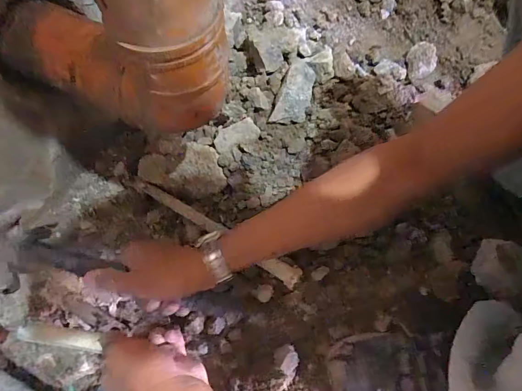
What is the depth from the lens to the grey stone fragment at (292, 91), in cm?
55.4
